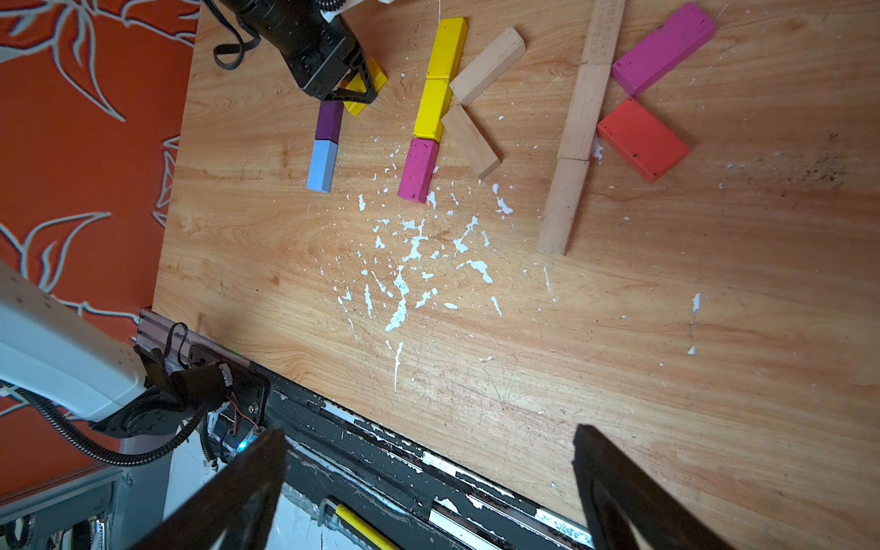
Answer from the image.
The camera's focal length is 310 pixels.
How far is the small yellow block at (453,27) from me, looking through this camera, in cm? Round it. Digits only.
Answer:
33
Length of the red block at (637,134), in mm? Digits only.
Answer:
60
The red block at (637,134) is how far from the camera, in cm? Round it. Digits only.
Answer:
24
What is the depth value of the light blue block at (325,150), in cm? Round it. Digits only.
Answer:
40
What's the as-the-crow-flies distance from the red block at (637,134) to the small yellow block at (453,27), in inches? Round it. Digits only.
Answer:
8
